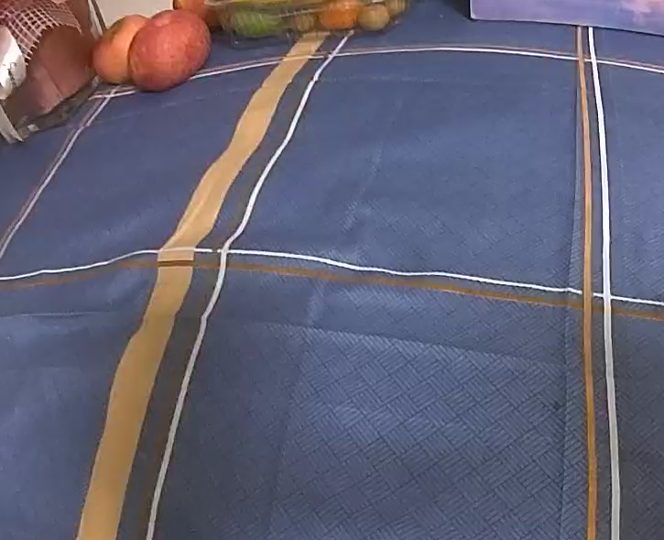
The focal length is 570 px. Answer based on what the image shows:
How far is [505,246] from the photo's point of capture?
0.897 feet

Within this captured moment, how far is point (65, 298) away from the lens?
338 millimetres

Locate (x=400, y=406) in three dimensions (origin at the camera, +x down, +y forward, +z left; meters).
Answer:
(0.058, 0.231, -0.029)

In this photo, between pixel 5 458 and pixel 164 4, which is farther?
pixel 164 4

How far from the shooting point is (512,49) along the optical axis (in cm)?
39.5

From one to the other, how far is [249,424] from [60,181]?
12.42 inches

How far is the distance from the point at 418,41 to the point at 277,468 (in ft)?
1.141

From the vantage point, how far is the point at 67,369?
299mm

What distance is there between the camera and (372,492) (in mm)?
210

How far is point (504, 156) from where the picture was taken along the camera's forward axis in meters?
0.316

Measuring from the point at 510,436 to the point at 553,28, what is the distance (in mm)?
357

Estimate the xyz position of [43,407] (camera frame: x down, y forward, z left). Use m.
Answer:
(0.065, 0.288, 0.170)

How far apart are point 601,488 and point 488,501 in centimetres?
4.6

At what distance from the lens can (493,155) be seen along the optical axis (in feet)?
1.044

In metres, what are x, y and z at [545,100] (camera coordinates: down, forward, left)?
(-0.119, 0.344, -0.132)

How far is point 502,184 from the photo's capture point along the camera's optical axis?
0.301m

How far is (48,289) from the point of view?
350mm

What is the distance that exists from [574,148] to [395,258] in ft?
0.430

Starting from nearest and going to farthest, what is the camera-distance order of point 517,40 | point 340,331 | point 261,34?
point 340,331 → point 517,40 → point 261,34

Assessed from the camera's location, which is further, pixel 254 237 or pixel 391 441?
pixel 254 237

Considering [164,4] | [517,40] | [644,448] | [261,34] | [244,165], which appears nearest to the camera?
[644,448]

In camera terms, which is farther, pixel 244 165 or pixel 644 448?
pixel 244 165

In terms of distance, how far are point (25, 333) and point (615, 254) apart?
353 millimetres
